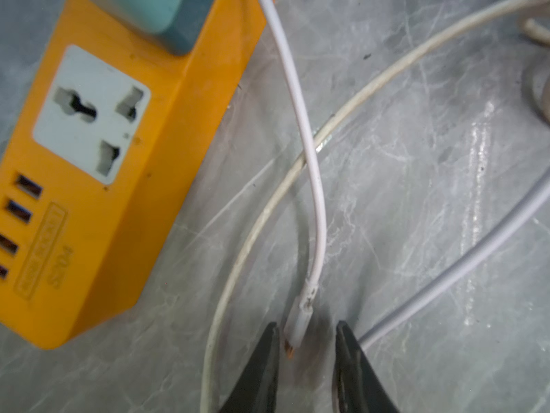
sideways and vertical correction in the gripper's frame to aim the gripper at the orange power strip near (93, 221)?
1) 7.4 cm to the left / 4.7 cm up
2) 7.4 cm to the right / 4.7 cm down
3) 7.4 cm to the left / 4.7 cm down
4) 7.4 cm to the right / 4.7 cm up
1
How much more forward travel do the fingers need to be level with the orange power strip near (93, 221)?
0.6 cm
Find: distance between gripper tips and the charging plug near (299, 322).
0.6 cm
